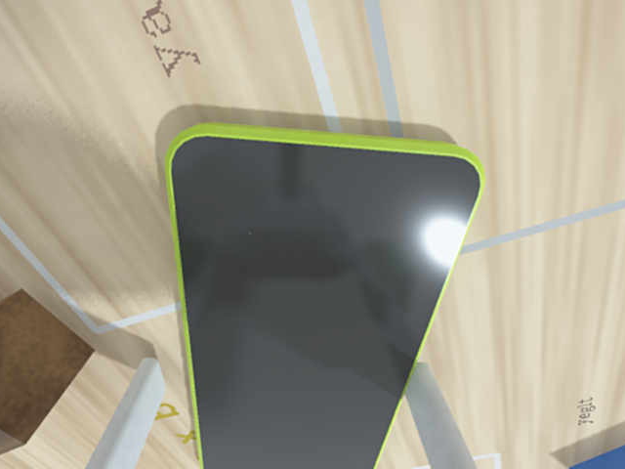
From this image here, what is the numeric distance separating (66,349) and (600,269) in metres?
0.166

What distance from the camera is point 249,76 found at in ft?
0.211

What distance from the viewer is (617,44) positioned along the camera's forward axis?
0.067 metres

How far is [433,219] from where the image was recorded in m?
0.074

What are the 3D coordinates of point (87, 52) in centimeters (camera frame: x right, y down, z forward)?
(-4.8, -3.9, 6.0)

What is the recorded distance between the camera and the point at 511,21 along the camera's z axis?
2.49 inches

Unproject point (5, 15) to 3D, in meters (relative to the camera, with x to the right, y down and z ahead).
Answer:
(-0.062, -0.044, 0.056)

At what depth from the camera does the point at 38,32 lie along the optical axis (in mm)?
58

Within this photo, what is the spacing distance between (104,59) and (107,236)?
0.044m

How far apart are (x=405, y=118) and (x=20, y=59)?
0.085 metres

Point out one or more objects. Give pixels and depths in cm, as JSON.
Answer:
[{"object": "phone", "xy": [310, 283], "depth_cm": 8.0}]

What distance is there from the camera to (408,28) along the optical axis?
0.062 m

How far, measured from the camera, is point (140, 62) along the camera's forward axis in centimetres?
6.1

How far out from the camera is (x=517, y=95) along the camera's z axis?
0.070m
